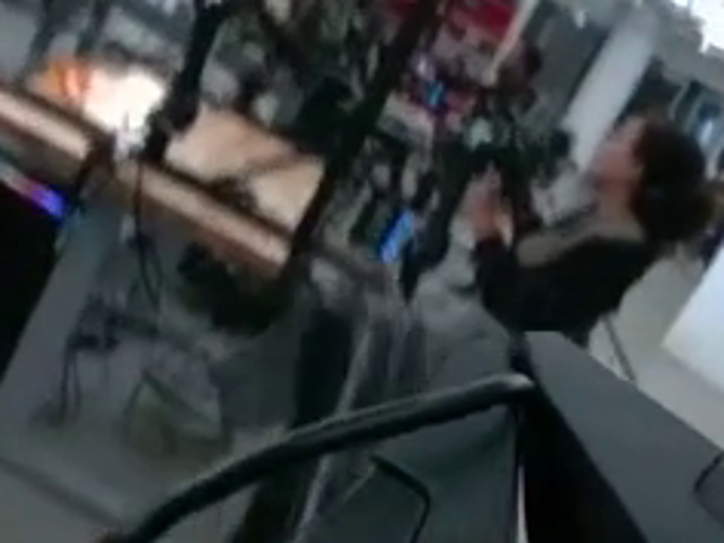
Q: At what distance from the camera does pixel column 35, row 314 appear? Use m.
A: 2.26 m
Q: In this picture, how far from the camera is pixel column 53, row 222? Use m.
A: 2.24 m
Q: Is it pixel column 685, row 29 or pixel column 13, row 302 that's closer to the camera?
A: Pixel column 13, row 302
